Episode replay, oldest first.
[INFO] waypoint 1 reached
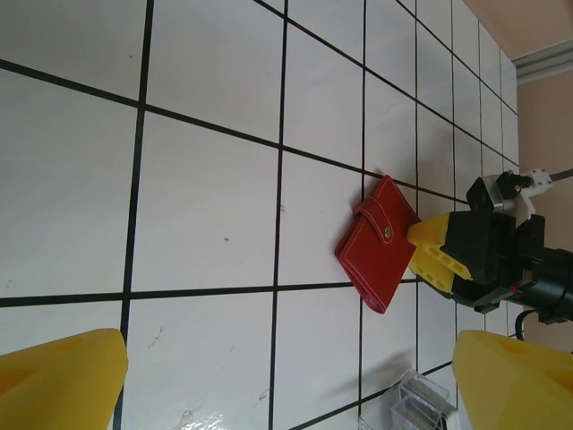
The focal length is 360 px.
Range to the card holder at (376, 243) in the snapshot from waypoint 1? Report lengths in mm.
~306 millimeters

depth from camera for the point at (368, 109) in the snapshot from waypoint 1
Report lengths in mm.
~333 millimeters

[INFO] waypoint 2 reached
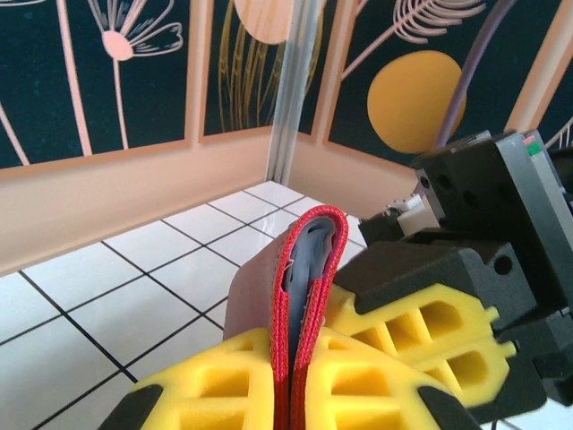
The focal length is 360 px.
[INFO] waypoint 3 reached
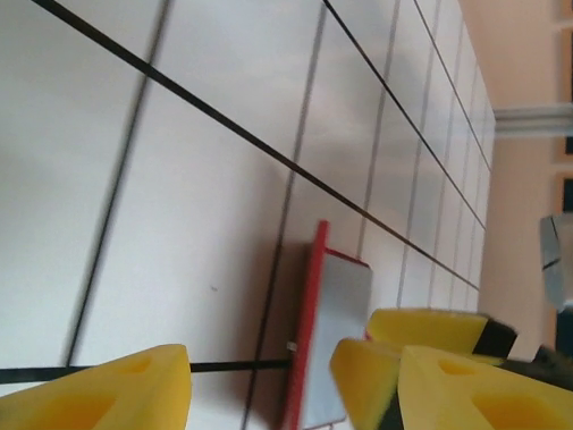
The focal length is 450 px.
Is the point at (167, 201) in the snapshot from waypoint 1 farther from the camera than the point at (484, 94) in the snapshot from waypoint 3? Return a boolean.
false

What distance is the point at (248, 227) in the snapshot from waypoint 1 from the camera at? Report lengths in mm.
~232 millimeters

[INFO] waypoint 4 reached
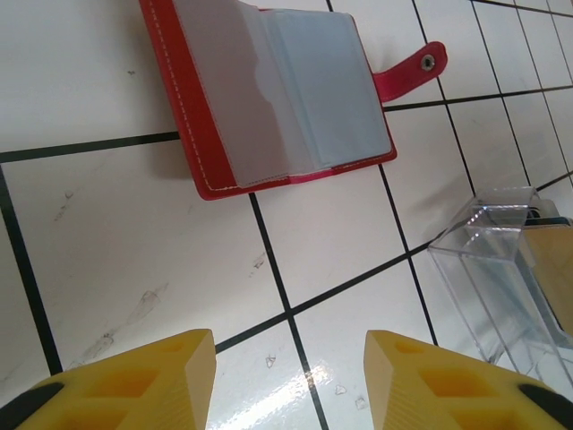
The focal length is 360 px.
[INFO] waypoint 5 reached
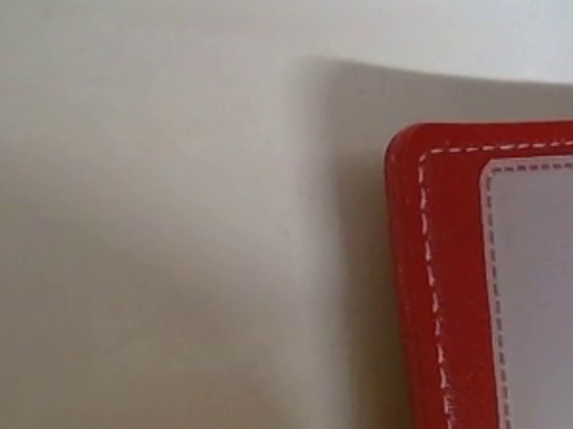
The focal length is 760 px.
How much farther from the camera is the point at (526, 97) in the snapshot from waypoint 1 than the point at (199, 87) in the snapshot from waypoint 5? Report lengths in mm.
633 millimeters

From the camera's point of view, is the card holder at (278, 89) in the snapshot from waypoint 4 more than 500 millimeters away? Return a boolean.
false

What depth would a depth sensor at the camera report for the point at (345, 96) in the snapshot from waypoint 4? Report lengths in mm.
~218 millimeters

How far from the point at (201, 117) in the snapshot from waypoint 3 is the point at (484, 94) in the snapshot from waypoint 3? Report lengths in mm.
~615 millimeters

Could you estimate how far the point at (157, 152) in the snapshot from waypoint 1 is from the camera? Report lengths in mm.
~193 millimeters

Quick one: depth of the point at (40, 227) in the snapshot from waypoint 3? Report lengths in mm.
~125 millimeters

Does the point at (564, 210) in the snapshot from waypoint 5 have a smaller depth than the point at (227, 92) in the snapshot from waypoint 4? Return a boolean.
true

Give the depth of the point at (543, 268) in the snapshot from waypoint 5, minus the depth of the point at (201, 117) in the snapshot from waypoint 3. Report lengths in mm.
-80 millimeters

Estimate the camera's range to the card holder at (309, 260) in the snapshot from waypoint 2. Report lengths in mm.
~81 millimeters

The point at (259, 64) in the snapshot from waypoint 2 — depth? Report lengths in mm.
~671 millimeters

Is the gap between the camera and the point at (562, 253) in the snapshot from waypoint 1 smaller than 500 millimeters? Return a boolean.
true

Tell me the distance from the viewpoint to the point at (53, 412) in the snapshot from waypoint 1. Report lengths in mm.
~67 millimeters

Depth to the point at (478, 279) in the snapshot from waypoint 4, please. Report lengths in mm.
~268 millimeters

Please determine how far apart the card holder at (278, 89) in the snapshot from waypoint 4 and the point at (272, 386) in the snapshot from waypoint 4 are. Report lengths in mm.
~152 millimeters

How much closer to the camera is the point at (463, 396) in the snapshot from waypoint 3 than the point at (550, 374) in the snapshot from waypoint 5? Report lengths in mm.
24 millimeters

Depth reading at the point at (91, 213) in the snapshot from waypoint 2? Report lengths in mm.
~491 millimeters

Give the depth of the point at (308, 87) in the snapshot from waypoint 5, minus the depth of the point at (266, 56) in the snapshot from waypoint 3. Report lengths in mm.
-113 millimeters

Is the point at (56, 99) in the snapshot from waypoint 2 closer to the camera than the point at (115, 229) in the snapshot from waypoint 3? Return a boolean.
false

